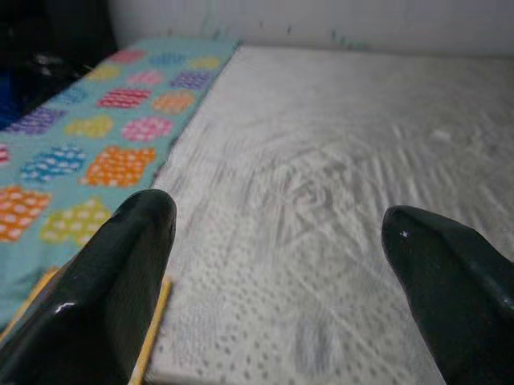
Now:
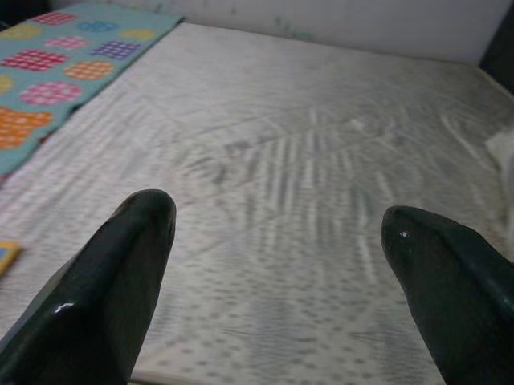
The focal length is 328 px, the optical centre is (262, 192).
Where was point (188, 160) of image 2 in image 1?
[292, 185]
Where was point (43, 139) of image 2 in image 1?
[156, 174]
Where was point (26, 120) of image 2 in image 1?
[135, 157]
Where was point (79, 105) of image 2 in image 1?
[175, 138]
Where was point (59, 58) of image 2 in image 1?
[143, 93]
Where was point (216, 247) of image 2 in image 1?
[348, 273]
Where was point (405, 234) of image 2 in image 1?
on the gripper
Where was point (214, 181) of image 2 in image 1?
[323, 205]
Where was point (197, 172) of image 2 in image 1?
[305, 197]
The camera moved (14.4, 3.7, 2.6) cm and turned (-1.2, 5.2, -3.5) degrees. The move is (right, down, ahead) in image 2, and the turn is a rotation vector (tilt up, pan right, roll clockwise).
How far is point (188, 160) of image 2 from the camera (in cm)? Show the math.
Same point in image 1: (292, 185)
Lens distortion: small
Without the rotation = (292, 185) rotated by (1.2, -5.2, 3.5) degrees = (263, 179)
Shift in x = 263 - 188 = 75 px
Pixels from centre = 263 - 262 = 1 px
Depth = (focal length · move right - pixels from centre · move ahead) / shift = (328 · 14.4 - 1 · 2.6) / 75 = (4723.2 - 2.6) / 75 = 4720.6 / 75 = 62.9 cm
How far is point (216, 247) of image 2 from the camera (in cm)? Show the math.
Same point in image 1: (348, 273)
Lens distortion: small
Without the rotation = (348, 273) rotated by (1.2, -5.2, 3.5) degrees = (312, 268)
Shift in x = 312 - 216 = 96 px
Pixels from centre = 312 - 262 = 50 px
Depth = (focal length · move right - pixels from centre · move ahead) / shift = (328 · 14.4 - 50 · 2.6) / 96 = (4723.2 - 130) / 96 = 4593.2 / 96 = 47.8 cm
